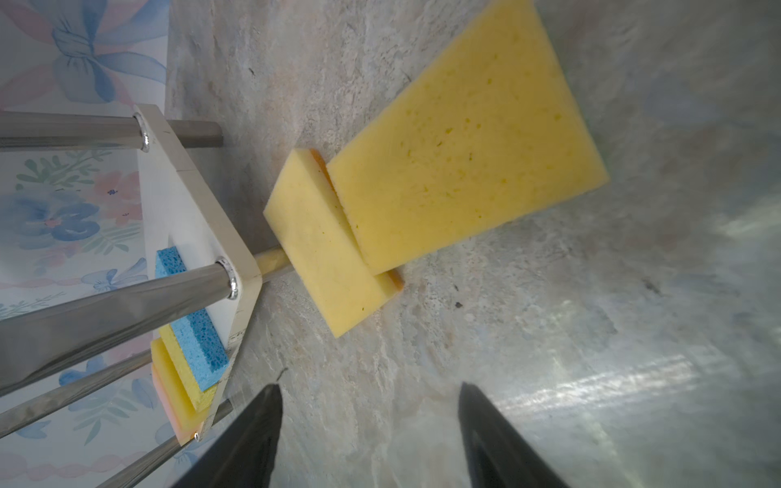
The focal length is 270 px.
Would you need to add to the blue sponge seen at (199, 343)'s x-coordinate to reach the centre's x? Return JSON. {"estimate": "yes"}
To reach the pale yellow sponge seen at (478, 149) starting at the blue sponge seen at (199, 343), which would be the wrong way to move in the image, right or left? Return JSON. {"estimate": "left"}
